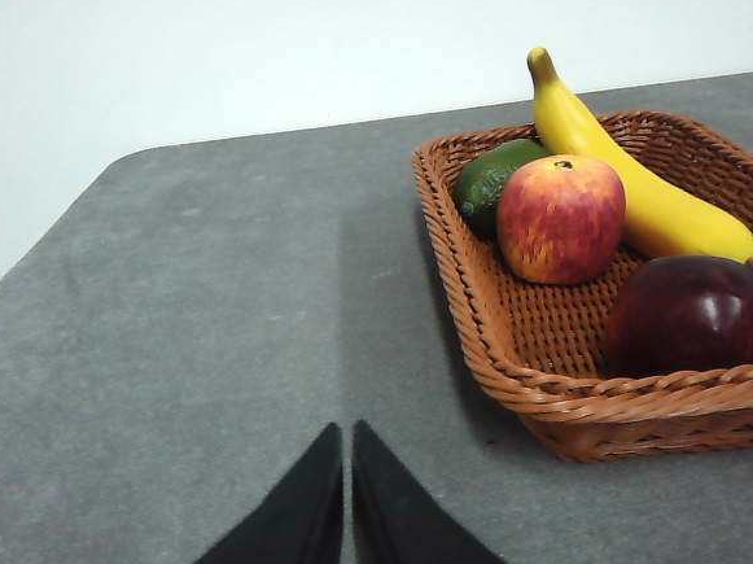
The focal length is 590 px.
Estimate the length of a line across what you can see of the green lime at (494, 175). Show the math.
Real size ~ 6.7 cm
Opposite edges: (467, 219), (519, 138)
Apparent size = sqrt((519 - 467)**2 + (219 - 138)**2) = 96 px
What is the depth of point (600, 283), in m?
0.344
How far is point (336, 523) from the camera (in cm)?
10.7
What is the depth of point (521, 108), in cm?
67.3
